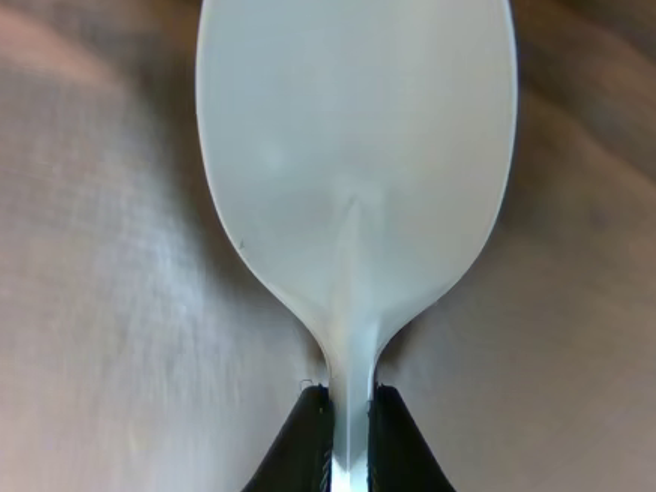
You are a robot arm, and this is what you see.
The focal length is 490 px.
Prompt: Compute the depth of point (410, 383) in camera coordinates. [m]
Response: Maybe 0.105 m.

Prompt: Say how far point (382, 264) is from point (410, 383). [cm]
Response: That's roughly 3.5 cm.

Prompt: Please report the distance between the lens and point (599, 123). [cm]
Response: The depth is 7.3 cm.

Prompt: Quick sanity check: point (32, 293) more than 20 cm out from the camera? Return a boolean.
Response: False

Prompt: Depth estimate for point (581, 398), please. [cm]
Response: Somewhere near 10.6 cm.

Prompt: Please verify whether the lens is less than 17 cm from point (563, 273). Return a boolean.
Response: True

